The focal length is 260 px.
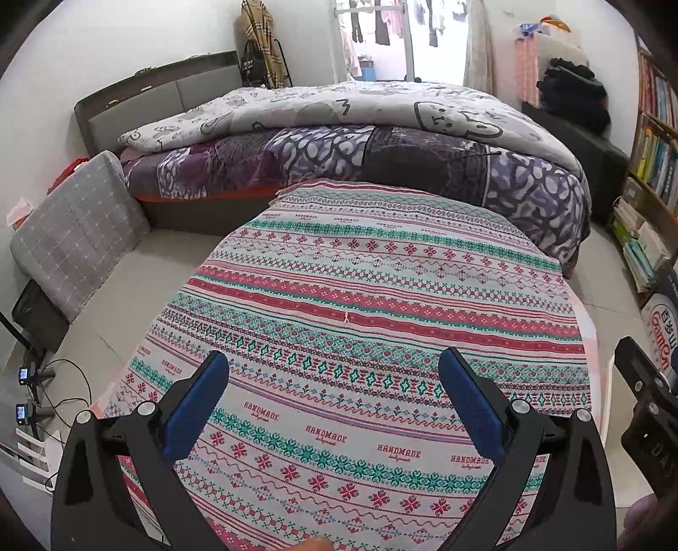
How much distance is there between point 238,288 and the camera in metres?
0.358

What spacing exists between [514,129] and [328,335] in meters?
0.622

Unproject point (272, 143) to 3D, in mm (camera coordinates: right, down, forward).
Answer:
(-159, -358, 600)

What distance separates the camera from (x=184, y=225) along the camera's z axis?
979mm

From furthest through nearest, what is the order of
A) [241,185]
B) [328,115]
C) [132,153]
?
[132,153] → [241,185] → [328,115]

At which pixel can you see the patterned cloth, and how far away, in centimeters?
[360,305], 31.4 centimeters

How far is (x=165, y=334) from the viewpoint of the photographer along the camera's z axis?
309 millimetres

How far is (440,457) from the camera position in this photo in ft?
0.602

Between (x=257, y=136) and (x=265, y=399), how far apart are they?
2.281 ft

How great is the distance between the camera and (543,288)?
0.951 feet

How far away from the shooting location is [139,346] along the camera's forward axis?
29.7cm

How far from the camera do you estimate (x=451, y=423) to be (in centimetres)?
20.4

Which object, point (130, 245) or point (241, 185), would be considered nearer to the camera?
point (241, 185)

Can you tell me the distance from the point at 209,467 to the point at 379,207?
45.3cm

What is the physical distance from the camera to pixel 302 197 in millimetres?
510

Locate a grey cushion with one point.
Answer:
[76, 229]

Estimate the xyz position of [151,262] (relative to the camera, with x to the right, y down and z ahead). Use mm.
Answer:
(-782, -81, 922)

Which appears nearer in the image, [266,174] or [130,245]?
[266,174]

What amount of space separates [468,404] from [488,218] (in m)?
0.433
